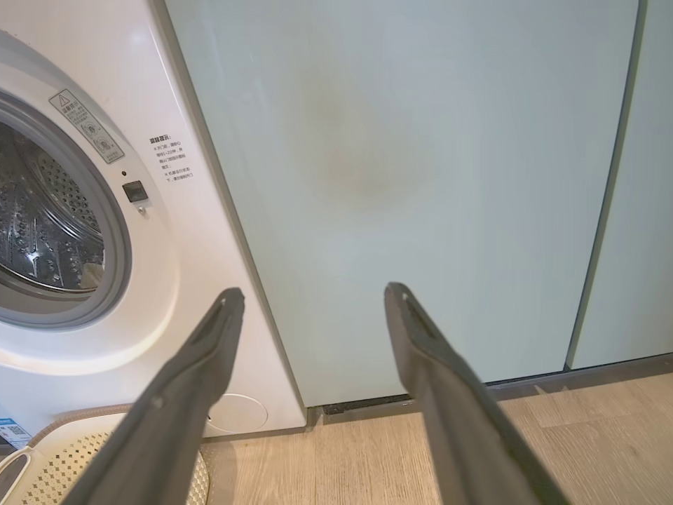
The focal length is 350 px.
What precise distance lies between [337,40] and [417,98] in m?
0.09

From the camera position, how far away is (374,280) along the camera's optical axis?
17.20 inches

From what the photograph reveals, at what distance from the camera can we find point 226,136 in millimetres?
334

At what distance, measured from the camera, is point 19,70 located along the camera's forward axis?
30.3cm

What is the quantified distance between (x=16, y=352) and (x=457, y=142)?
69.7 cm

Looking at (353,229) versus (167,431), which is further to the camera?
(353,229)

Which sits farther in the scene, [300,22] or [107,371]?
[107,371]

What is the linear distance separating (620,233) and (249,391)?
555mm

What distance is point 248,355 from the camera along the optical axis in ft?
1.61

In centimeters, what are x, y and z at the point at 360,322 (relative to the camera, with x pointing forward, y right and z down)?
(47.1, 3.3, 9.8)

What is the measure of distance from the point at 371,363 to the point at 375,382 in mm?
44

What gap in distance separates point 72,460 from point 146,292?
1.226 ft

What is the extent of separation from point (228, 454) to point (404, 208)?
1.745 feet

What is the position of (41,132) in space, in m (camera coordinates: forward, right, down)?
(0.332, -0.312, -0.127)

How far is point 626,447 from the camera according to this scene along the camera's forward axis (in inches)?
20.23

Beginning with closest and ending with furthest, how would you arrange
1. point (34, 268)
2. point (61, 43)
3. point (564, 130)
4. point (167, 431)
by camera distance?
point (167, 431)
point (61, 43)
point (564, 130)
point (34, 268)

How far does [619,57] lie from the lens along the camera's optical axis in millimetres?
324

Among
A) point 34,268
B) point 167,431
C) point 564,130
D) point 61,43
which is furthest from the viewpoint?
point 34,268

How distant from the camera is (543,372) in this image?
0.55 m

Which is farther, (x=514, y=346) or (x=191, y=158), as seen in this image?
(x=514, y=346)

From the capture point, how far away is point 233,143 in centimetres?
33.7

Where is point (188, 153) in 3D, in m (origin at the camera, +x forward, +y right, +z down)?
(0.339, -0.151, -0.100)

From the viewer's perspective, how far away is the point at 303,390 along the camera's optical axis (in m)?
0.53
